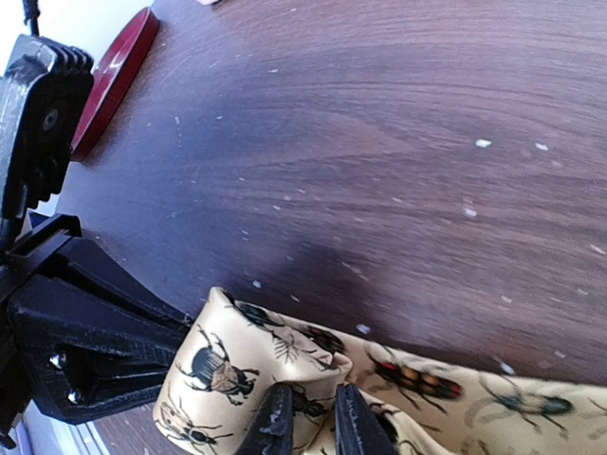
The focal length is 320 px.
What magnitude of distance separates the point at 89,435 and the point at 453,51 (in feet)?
1.335

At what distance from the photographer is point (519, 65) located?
0.096m

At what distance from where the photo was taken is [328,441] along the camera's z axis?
0.084 m

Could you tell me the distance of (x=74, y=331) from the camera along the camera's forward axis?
0.081 m

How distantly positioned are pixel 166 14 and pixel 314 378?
53.7cm

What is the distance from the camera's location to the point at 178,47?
29.5cm

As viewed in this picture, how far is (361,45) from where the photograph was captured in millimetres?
144

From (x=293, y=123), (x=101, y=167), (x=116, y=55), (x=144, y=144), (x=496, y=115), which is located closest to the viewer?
(x=496, y=115)

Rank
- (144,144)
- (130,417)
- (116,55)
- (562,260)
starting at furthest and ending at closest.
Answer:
(116,55), (144,144), (130,417), (562,260)

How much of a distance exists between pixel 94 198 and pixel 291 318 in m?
0.324

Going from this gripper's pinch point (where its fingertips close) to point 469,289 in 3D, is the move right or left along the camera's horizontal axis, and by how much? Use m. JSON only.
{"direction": "right", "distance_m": 0.049}

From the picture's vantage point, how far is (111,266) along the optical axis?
11.0 cm

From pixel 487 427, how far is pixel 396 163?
0.316 ft

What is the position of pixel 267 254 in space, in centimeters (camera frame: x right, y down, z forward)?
(-1.8, 1.3, 14.3)

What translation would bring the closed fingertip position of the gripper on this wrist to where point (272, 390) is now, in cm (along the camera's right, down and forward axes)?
(-1.2, -0.8, -0.8)

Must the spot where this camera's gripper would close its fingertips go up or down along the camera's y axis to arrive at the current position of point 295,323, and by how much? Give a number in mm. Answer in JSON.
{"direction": "up", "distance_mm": 19}

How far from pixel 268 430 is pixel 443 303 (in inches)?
2.55

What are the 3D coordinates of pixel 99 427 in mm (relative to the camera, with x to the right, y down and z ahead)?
(-188, 182, 208)

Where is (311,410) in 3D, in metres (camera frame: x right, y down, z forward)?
(0.001, 0.054, 0.083)

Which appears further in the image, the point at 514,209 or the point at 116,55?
the point at 116,55

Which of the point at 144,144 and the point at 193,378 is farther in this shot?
the point at 144,144

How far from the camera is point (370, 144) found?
127 mm

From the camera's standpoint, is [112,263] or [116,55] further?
[116,55]

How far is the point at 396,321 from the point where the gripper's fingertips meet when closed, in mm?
38

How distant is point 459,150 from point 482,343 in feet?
0.217

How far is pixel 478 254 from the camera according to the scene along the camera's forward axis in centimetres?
9.3

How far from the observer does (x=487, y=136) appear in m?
0.099
